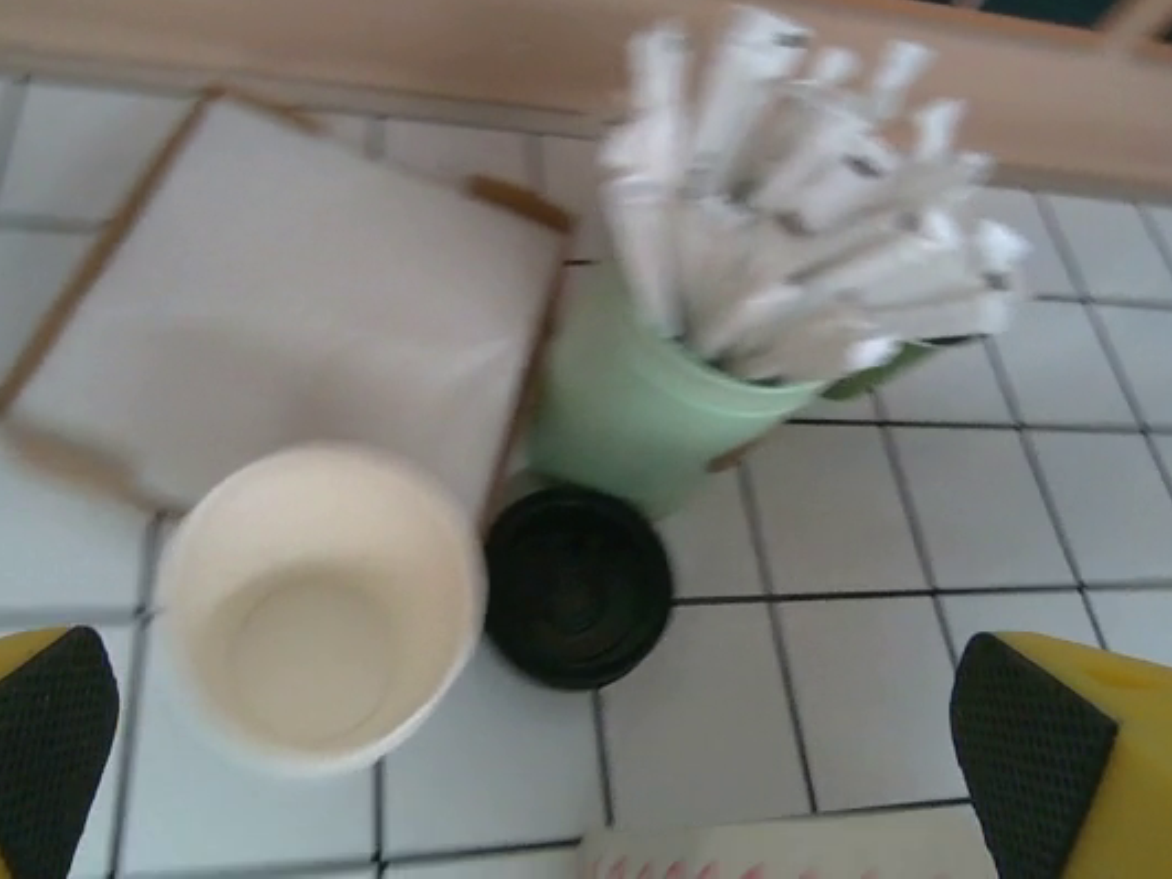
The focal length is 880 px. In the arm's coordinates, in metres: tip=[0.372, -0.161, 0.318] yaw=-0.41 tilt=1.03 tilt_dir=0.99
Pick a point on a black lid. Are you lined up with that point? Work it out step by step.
Black lid: at (577, 559)
Where the gripper would land if lowered straight down: (323, 823)
Offset right in the picture: about 0.103 m
Offset up in the picture: about 0.110 m
Picture right, in the arm's axes = (cos(yaw), sin(yaw)) = (cos(-0.41), sin(-0.41)) = (0.917, -0.399)
Picture up, in the arm's axes = (-sin(yaw), cos(yaw)) = (0.399, 0.917)
Move = offset right * picture right + offset up * picture up = 0.103 * (0.917, -0.399) + 0.110 * (0.399, 0.917) = (0.138, 0.060) m
New position = tip + move = (0.372, -0.161) + (0.138, 0.060) = (0.510, -0.101) m
Distance to move = sqrt(0.138^2 + 0.060^2) = 0.150 m
Lined up (within 0.02 m)? 0.150 >= 0.02, so no
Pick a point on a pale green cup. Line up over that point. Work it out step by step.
Pale green cup: at (636, 416)
Where the gripper would land if lowered straight down: (323, 823)
Offset right in the picture: about 0.100 m
Offset up in the picture: about 0.141 m
Picture right, in the arm's axes = (cos(yaw), sin(yaw)) = (cos(-0.41), sin(-0.41)) = (0.917, -0.399)
Picture up, in the arm's axes = (-sin(yaw), cos(yaw)) = (0.399, 0.917)
Move = offset right * picture right + offset up * picture up = 0.100 * (0.917, -0.399) + 0.141 * (0.399, 0.917) = (0.148, 0.089) m
New position = tip + move = (0.372, -0.161) + (0.148, 0.089) = (0.520, -0.072) m
Distance to move = sqrt(0.148^2 + 0.089^2) = 0.173 m
Lined up before the move (within 0.02 m)? 0.173 >= 0.02, so no
